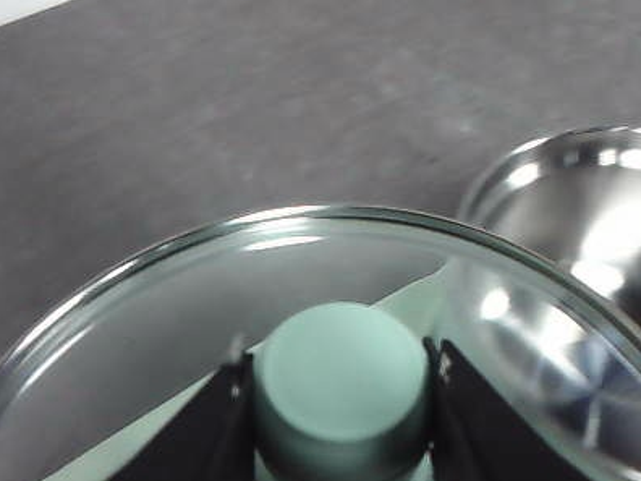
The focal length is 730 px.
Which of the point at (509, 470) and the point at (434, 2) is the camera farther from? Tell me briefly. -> Looks like the point at (434, 2).
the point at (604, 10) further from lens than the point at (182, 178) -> yes
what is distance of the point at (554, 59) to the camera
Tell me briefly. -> 54.4 cm or so.
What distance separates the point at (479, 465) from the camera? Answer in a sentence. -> The camera is 8.9 cm from the point at (479, 465).
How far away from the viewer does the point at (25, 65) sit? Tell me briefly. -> Looks like 52.7 cm.
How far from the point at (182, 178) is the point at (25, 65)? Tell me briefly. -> Looks like 16.1 cm.
